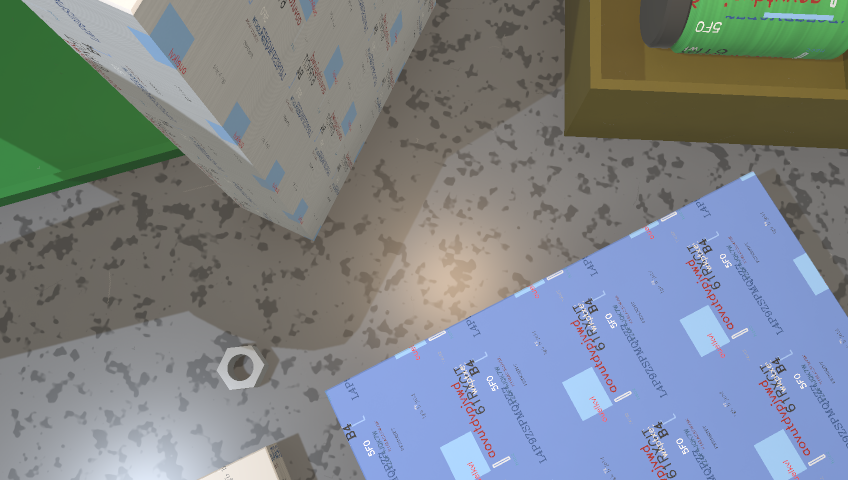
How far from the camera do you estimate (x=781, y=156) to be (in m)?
0.449

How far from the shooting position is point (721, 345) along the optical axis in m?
0.369

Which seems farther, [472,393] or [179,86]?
[472,393]

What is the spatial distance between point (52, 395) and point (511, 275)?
303 mm

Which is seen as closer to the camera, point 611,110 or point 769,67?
point 611,110

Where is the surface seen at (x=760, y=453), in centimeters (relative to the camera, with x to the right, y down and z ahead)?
(18.2, 11.6, 35.7)

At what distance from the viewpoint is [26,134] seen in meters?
0.453

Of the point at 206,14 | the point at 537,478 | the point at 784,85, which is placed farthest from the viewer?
the point at 784,85

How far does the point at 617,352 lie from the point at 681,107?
0.505ft

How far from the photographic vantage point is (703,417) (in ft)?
1.185

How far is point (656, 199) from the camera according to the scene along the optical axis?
17.46 inches

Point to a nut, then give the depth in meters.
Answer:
[230, 361], 0.412 meters

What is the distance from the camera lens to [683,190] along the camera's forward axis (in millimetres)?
445

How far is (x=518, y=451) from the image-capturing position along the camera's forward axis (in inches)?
14.10

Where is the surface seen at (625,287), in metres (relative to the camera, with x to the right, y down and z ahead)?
(0.115, 0.027, 0.377)

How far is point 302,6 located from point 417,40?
21.6cm

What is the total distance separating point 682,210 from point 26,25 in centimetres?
46.4

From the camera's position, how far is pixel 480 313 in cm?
37.4
